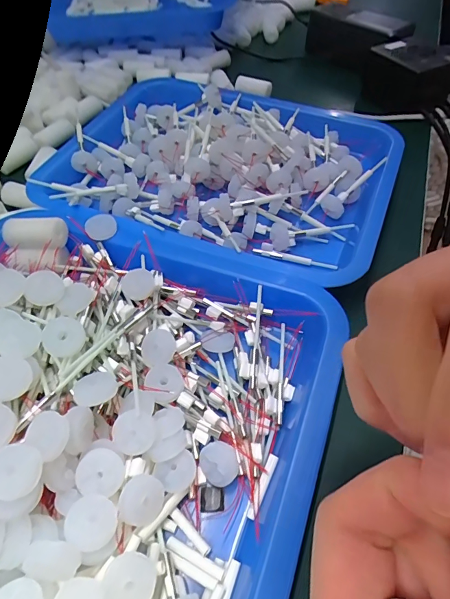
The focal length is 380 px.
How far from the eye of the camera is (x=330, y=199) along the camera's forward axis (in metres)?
0.309

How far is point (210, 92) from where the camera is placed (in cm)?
37.7

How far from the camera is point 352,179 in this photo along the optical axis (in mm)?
327

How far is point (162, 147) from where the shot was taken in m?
0.342

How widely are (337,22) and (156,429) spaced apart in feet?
1.795

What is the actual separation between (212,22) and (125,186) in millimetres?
334

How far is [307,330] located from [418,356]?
14.7cm

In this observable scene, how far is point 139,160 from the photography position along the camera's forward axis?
35.3cm

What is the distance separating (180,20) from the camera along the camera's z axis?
531mm

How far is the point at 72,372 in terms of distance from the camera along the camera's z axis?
0.196 m

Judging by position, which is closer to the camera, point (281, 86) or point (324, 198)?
point (324, 198)

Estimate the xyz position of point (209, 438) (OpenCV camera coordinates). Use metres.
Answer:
(-0.008, 0.073, 0.200)

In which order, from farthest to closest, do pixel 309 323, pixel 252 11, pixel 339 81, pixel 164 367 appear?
pixel 252 11 > pixel 339 81 > pixel 309 323 > pixel 164 367

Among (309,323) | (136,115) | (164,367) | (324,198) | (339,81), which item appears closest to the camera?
(164,367)

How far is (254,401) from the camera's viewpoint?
216 mm

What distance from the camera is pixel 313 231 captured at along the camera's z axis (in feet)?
0.985

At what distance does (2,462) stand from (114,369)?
0.219 feet

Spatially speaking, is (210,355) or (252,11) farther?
(252,11)

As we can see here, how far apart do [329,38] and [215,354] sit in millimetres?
487

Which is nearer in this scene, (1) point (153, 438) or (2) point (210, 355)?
(1) point (153, 438)

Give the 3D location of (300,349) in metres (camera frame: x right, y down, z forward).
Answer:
(0.049, 0.032, 0.247)

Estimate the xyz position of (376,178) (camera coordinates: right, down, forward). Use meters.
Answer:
(0.128, -0.102, 0.323)

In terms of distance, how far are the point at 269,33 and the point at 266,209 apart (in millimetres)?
415
